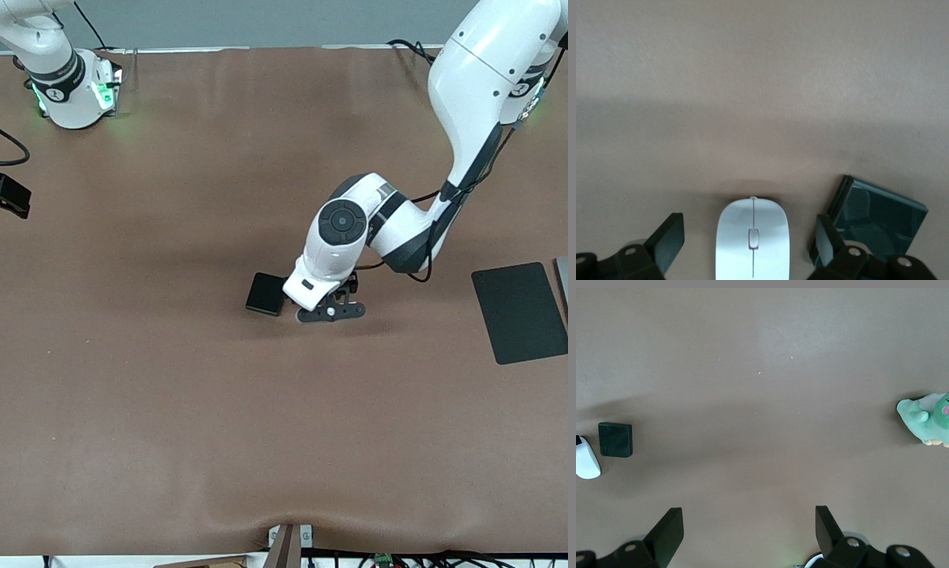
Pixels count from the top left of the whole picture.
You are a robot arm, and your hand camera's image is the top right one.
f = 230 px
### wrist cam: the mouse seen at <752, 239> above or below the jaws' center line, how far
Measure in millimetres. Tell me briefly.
A correction of 10 mm down.

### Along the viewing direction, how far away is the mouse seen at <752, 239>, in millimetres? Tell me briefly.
Roughly 168 mm from the viewpoint.

